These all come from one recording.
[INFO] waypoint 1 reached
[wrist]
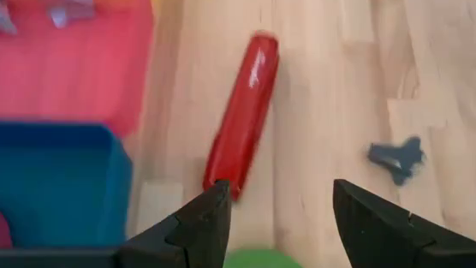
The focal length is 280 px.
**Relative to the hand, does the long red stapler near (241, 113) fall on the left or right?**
It's left for the long red stapler near (241, 113).

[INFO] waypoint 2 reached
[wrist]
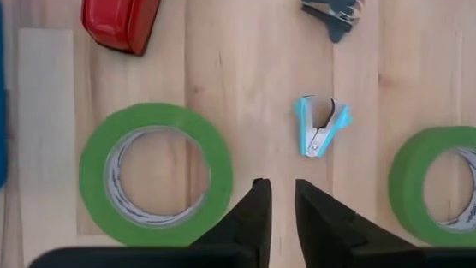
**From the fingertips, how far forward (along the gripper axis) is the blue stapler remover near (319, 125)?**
Approx. 16cm.

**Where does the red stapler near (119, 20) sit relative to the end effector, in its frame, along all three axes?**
11cm left, 7cm up and 12cm forward, gripper frame.

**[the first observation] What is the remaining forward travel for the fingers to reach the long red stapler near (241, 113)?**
It's 15cm.

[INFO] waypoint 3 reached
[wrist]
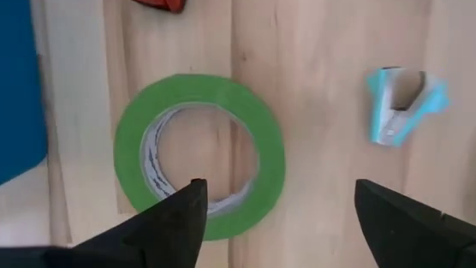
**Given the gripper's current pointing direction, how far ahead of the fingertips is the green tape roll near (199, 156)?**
Something like 10cm.

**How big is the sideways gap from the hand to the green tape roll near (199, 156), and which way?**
Roughly 6cm left for the green tape roll near (199, 156).

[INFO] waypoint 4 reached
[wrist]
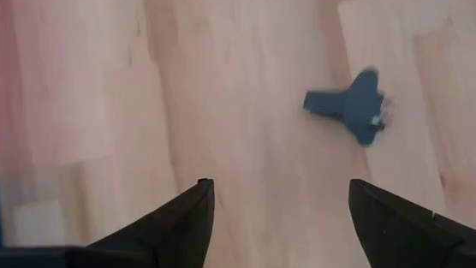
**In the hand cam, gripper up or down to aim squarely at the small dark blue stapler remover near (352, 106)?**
That's a move up.

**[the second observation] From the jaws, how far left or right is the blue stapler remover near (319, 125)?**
5cm right or so.

